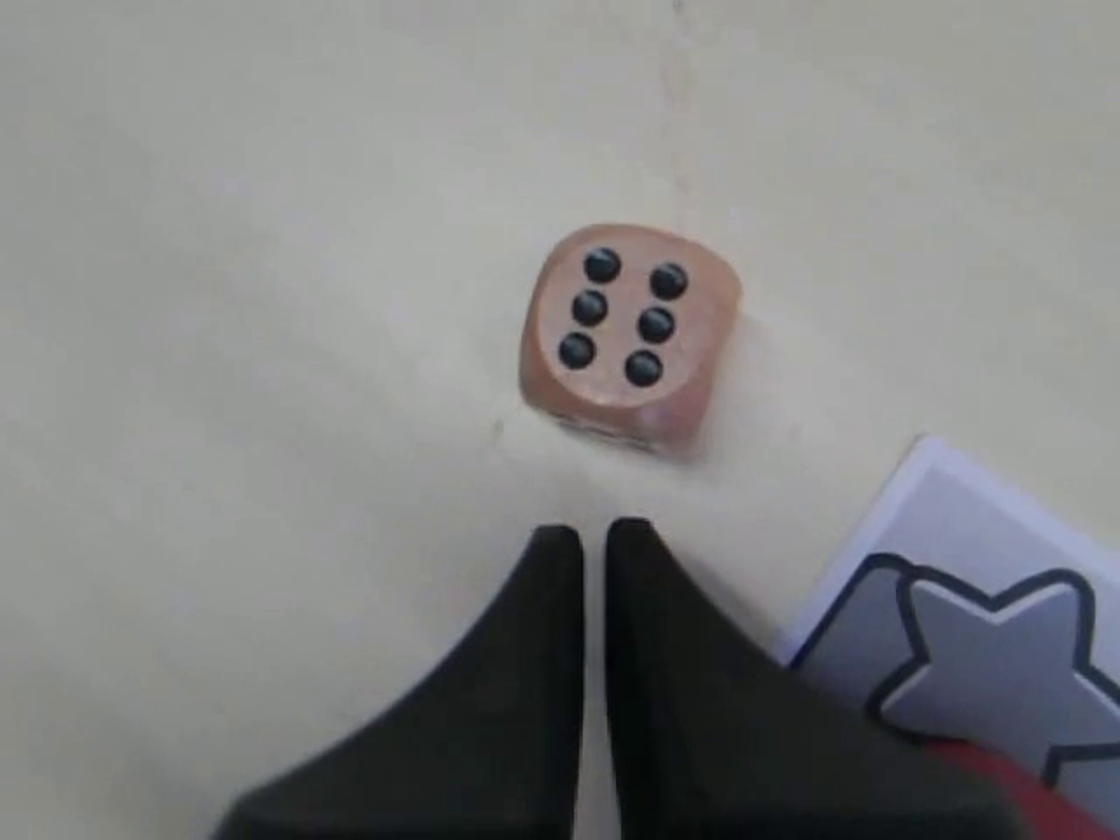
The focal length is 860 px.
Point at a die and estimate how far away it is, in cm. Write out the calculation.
Position in the image: (632, 315)
Opposite edges: (593, 431), (658, 231)
Apparent span = sqrt((658 - 593)^2 + (431 - 231)^2) = 210 px
Real span ≈ 3.1 cm
Distance = focal length * real span / apparent span = 860 * 3.1 / 210 = 12.7 cm
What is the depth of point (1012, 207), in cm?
14.8
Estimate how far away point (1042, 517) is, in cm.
13.7
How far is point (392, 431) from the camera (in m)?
0.16
